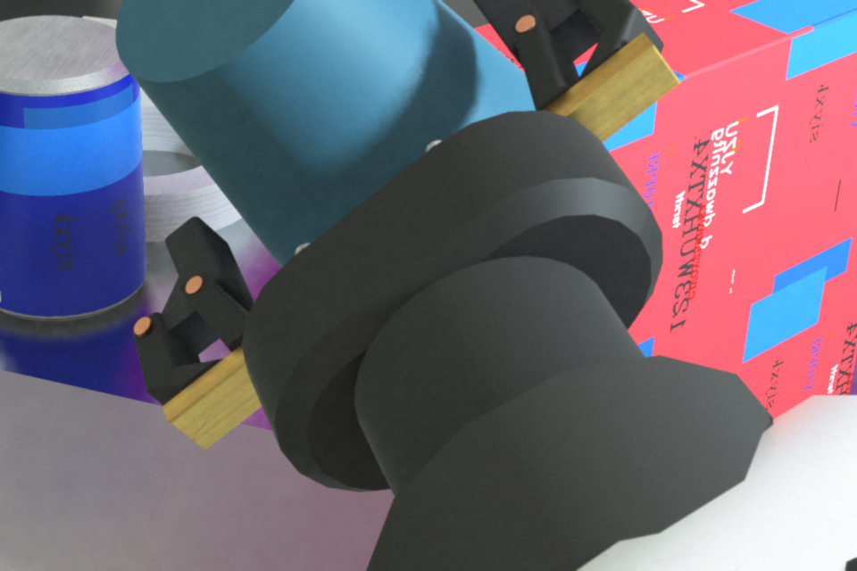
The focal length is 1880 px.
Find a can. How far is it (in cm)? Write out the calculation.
Position in the image: (68, 170)
Edges: (73, 17), (73, 319)
Span in the image = 319 - 17 = 302 px
True span ≈ 12.6 cm
Depth = focal length * true span / span in the image = 1880 * 12.6 / 302 = 78.4 cm
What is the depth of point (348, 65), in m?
0.399
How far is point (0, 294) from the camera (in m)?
0.780
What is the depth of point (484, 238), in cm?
35.4
